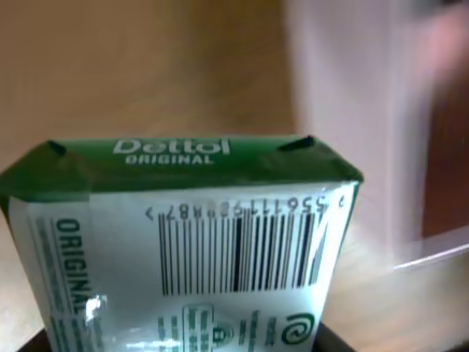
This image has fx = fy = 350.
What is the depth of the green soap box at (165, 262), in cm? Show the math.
True size ≈ 5.0 cm
Edges: (20, 262), (335, 262)
Size in the image = 335 - 20 = 315 px
Depth = focal length * true size / size in the image = 350 * 5.0 / 315 = 5.6 cm
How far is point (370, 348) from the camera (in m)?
0.341
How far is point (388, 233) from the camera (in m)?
0.285
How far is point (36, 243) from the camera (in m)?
0.052
